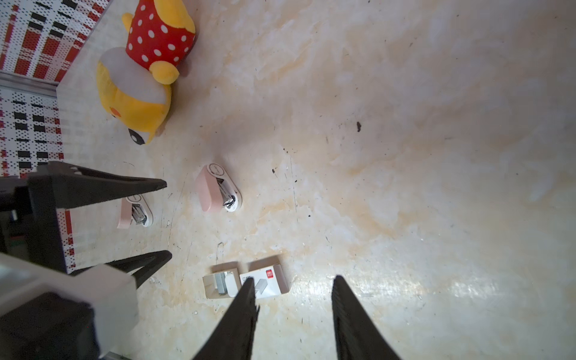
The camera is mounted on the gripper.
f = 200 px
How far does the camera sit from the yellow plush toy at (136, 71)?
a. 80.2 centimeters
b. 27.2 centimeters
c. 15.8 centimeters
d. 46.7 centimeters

b

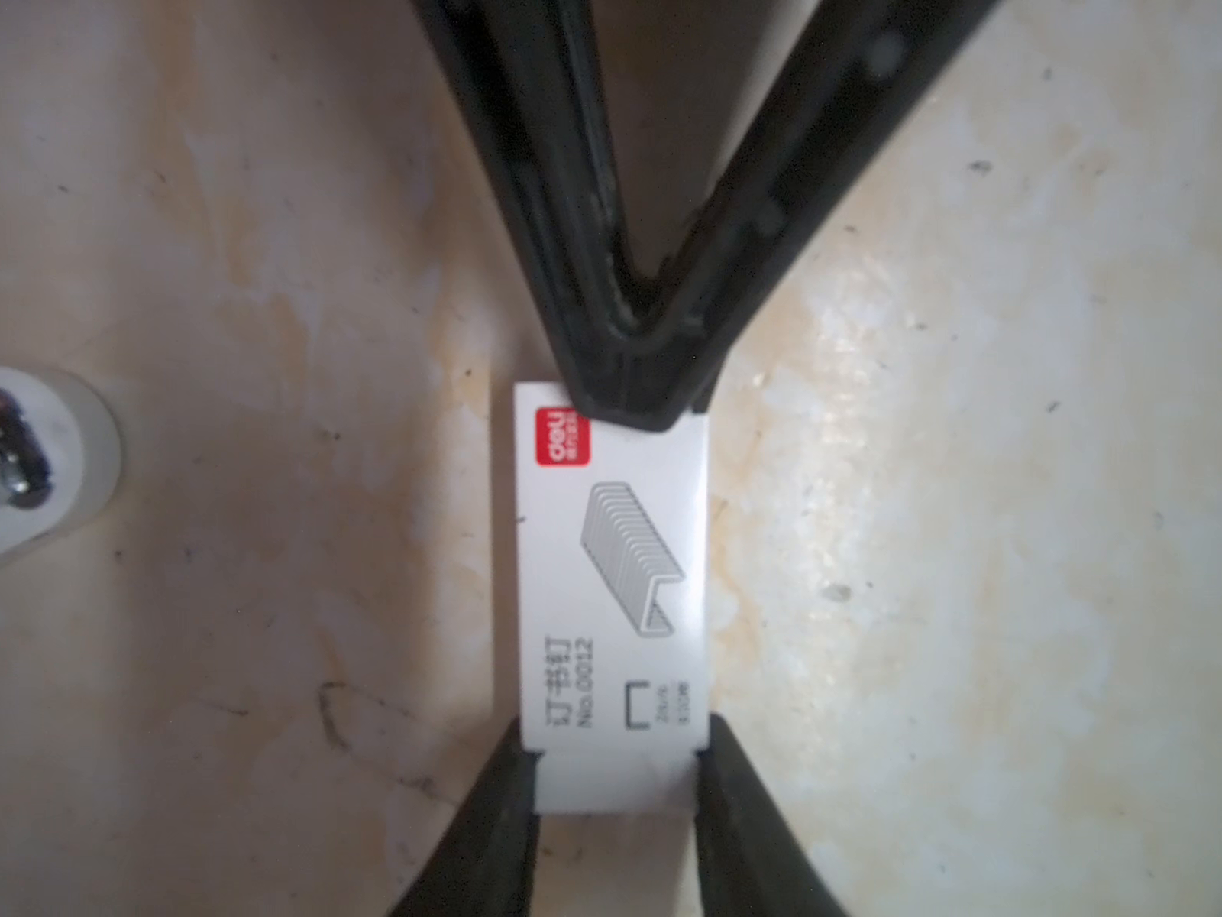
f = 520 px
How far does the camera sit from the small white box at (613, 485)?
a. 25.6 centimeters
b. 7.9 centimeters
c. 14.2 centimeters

b

